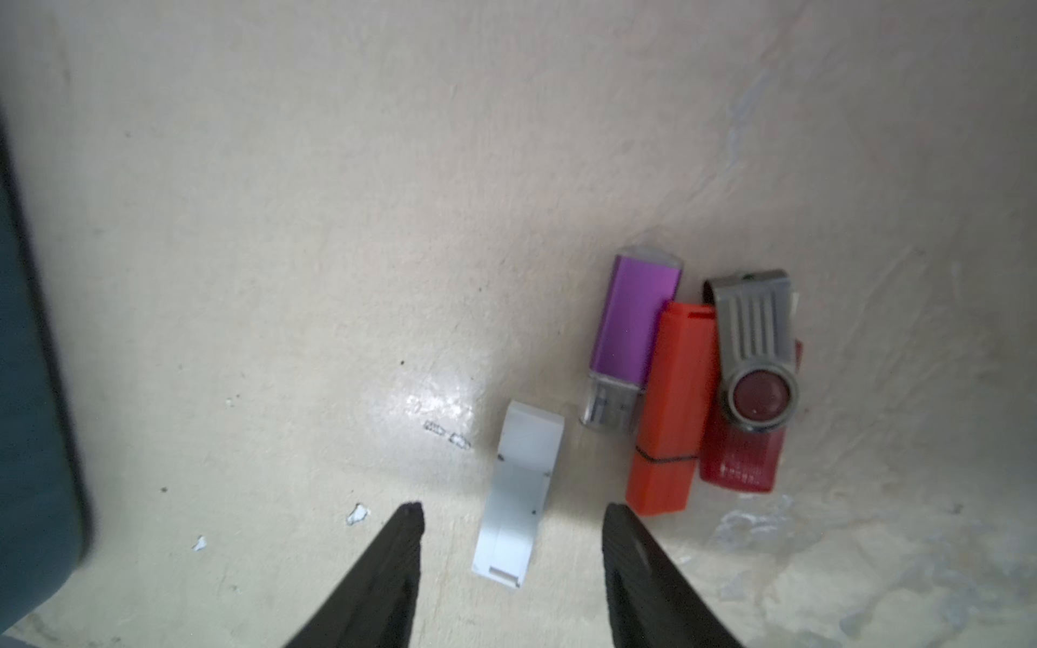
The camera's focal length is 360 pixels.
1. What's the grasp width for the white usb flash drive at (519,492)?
1.8 centimeters.
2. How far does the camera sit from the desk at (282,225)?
12.3 centimeters.
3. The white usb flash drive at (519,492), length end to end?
5.9 centimeters.
